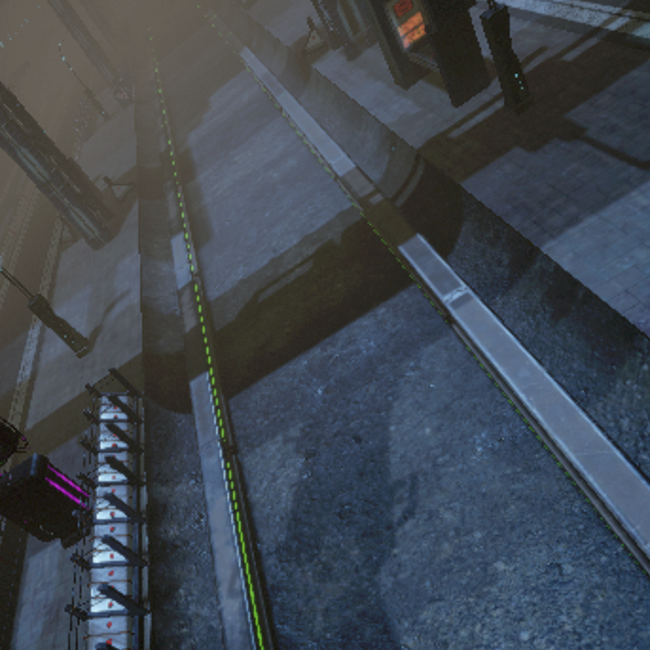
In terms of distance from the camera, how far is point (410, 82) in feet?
73.0

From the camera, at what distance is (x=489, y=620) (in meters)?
9.00

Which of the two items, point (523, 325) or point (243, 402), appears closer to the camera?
point (523, 325)

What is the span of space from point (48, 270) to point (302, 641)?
25665 millimetres

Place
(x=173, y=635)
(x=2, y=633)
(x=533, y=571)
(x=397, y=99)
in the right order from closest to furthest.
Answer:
(x=533, y=571), (x=173, y=635), (x=2, y=633), (x=397, y=99)

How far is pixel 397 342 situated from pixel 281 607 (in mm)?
6838

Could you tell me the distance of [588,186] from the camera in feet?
45.3

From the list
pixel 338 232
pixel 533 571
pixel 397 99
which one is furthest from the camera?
pixel 397 99

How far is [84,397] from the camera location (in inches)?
733

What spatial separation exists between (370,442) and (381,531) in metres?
2.27

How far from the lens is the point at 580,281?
11.9 meters

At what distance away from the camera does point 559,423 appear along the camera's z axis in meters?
10.2

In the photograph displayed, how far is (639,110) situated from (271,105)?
21.4 m

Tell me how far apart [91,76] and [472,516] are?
74626 millimetres

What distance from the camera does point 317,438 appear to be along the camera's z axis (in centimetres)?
1377

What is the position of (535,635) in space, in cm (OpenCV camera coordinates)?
(308, 458, 856)

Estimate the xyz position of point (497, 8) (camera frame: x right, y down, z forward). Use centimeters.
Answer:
(384, -704, 1602)

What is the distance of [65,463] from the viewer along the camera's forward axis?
1633cm

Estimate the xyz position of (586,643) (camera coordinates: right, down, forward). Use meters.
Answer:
(3.65, 4.47, 8.21)

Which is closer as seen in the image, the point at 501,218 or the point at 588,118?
the point at 501,218

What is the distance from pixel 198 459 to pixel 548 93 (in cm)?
1291

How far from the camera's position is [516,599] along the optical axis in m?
9.07

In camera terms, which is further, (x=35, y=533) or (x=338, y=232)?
(x=338, y=232)
